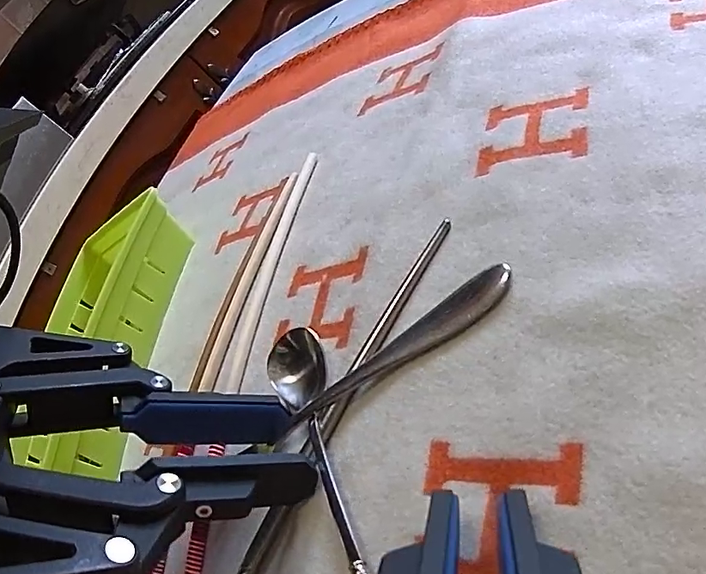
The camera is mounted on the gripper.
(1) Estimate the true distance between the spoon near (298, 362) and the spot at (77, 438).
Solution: Roughly 14.9cm.
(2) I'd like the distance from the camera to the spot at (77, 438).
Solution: Roughly 24.7cm.
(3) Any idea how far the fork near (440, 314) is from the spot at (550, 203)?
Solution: Roughly 5.4cm.
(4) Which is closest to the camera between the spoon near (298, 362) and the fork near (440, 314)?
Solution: The fork.
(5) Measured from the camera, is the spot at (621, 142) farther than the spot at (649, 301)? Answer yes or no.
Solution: Yes.
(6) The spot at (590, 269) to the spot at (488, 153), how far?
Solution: Roughly 7.8cm.
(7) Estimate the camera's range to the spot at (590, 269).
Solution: Roughly 14.3cm.
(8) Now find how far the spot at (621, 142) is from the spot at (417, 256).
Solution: Roughly 8.5cm.
